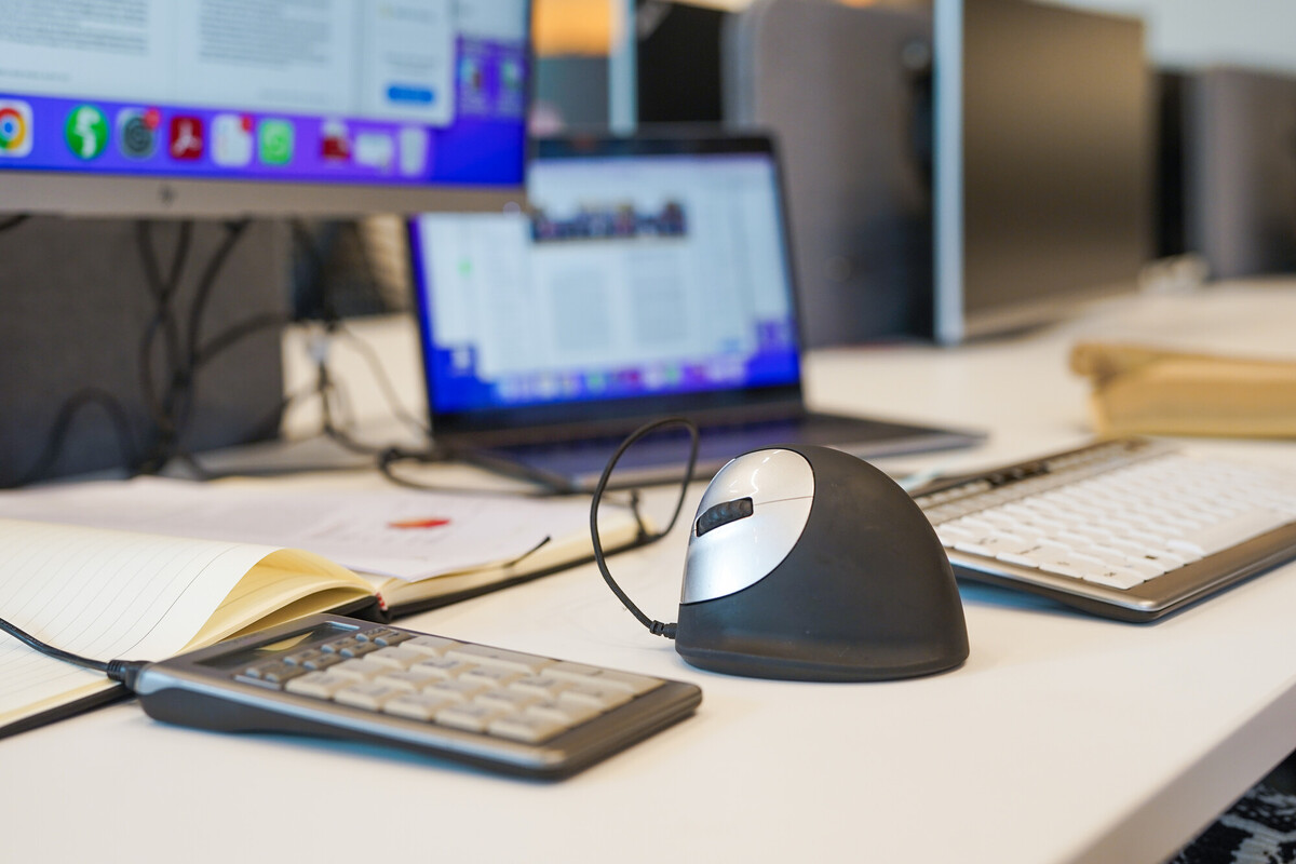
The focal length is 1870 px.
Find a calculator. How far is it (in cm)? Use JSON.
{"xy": [415, 697], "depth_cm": 47.8}
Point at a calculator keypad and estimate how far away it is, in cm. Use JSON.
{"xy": [451, 682], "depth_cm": 48.7}
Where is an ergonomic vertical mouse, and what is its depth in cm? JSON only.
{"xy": [815, 576], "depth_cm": 52.0}
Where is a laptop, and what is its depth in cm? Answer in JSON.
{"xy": [628, 318], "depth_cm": 95.9}
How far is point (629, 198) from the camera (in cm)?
97.5
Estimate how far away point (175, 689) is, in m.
0.50
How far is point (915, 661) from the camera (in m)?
0.52
